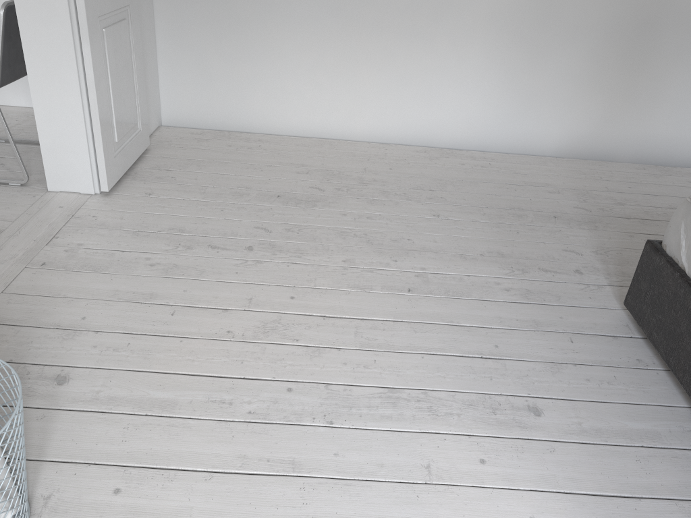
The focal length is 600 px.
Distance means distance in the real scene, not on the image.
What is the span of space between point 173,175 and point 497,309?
5.88ft

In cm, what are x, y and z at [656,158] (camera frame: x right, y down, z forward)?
(202, -64, 388)

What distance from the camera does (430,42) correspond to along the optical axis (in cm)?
354

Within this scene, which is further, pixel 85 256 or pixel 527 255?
pixel 527 255

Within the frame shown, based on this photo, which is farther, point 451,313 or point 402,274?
point 402,274

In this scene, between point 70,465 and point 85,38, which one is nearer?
point 70,465

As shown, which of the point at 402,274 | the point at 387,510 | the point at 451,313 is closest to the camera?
the point at 387,510

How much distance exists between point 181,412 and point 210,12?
8.55 ft

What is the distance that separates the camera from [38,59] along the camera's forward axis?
250 centimetres

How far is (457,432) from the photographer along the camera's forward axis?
1.67 m

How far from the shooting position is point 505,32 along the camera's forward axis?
3504mm

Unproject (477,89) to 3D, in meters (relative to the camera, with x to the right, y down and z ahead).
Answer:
(0.81, -1.03, 3.67)

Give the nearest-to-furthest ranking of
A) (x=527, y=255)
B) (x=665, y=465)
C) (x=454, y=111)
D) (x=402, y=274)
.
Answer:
(x=665, y=465) < (x=402, y=274) < (x=527, y=255) < (x=454, y=111)

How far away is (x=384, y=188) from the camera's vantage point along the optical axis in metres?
3.14

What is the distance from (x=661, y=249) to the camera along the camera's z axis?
205cm

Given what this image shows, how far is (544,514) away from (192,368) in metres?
1.05

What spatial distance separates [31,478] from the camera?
4.68 feet

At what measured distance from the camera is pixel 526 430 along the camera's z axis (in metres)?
1.70

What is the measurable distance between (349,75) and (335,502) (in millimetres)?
2772

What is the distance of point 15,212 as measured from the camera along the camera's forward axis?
2583mm

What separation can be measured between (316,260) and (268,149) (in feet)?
4.27

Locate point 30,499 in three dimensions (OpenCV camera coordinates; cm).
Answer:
(-73, 56, 138)

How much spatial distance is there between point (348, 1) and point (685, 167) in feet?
7.94
